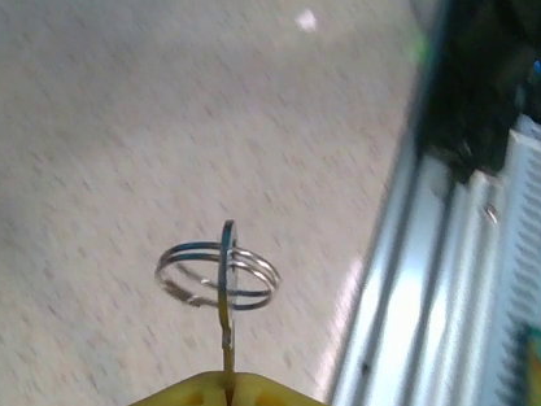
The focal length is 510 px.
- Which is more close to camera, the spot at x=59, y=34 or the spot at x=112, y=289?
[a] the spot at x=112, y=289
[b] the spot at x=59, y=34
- a
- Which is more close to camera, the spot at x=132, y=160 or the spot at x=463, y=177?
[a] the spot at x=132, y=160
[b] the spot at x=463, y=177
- a
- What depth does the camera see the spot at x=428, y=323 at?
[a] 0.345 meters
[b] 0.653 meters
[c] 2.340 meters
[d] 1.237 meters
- a
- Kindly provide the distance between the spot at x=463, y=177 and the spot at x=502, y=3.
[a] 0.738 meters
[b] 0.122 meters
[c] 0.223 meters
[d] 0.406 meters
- b
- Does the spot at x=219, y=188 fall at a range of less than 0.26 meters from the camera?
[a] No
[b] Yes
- a
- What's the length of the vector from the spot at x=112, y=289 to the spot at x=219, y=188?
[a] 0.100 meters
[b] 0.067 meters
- a
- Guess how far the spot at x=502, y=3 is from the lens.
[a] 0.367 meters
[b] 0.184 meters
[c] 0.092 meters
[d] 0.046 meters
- a
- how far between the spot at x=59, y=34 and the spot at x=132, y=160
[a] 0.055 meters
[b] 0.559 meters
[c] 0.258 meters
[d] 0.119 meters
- d
